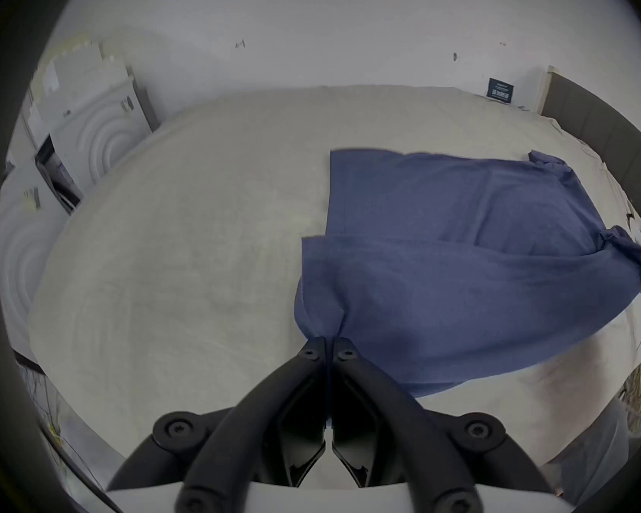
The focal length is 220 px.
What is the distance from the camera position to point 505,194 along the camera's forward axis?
249mm

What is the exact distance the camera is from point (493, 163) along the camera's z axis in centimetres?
29.0

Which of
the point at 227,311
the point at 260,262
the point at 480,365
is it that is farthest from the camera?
the point at 260,262

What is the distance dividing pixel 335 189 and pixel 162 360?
0.999ft

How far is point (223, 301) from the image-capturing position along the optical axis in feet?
0.72

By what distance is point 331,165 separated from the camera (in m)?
0.32

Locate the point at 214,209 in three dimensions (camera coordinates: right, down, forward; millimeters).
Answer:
(-161, -70, 300)

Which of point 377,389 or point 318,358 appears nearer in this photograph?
point 377,389

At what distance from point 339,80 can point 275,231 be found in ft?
3.02

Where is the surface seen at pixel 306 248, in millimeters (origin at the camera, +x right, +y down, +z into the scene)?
(-15, -9, 236)

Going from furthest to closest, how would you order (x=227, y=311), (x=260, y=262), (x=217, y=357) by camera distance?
(x=260, y=262)
(x=227, y=311)
(x=217, y=357)

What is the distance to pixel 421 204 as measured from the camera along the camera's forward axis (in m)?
0.25

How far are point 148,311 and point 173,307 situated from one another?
0.144 ft

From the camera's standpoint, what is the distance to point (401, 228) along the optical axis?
0.763 feet

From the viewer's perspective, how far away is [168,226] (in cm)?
29.3

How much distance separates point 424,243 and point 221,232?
0.25m

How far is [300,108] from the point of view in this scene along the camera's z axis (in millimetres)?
518

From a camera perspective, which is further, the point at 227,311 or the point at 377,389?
the point at 227,311

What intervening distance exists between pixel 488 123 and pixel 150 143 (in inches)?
44.84

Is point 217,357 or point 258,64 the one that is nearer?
point 217,357

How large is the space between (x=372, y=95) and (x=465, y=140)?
380 millimetres

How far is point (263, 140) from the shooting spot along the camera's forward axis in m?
0.41

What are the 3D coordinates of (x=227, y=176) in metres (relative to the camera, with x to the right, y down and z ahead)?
(-0.166, -0.139, 0.345)
